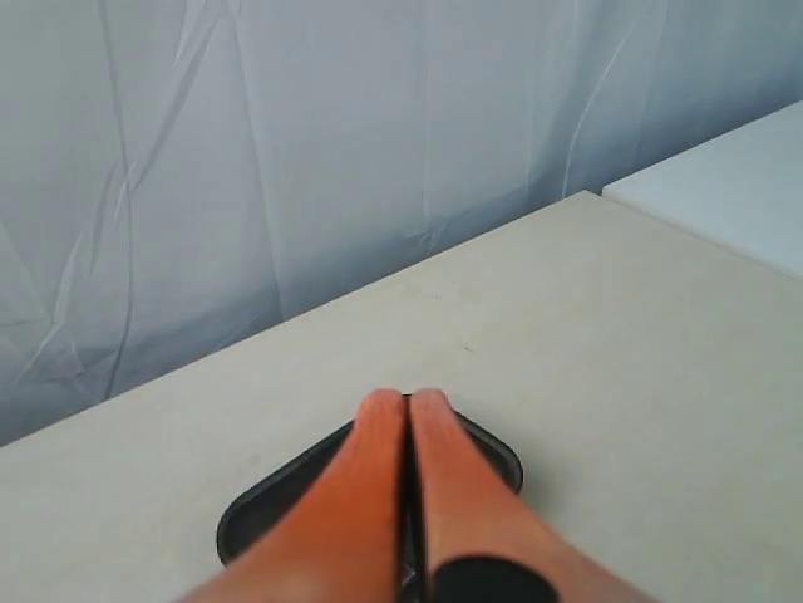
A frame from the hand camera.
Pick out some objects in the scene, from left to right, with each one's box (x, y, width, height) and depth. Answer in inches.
white plastic curtain: [0, 0, 803, 443]; 26.0 in
black plastic tray: [217, 412, 306, 180]; 19.7 in
white board: [604, 102, 199, 174]; 41.5 in

